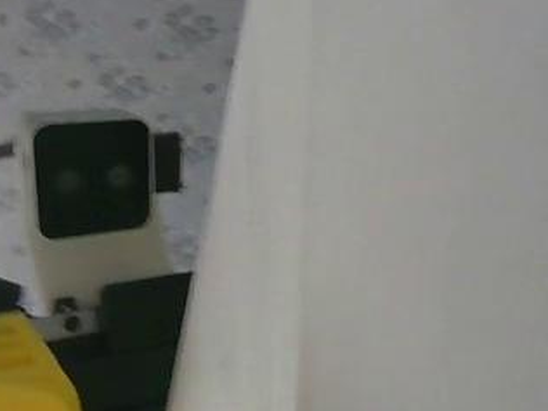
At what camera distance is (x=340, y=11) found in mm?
112

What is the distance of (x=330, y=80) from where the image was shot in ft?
0.360

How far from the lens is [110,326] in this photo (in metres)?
0.239

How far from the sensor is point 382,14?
10.0 cm

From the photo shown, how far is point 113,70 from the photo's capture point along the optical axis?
0.652 meters

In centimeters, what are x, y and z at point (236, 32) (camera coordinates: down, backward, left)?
(-16.5, -64.7, 3.5)

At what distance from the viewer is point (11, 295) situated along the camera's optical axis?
29.9 cm

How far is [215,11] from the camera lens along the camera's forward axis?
0.641 meters

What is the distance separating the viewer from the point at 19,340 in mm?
189

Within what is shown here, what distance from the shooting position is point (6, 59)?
0.644 metres
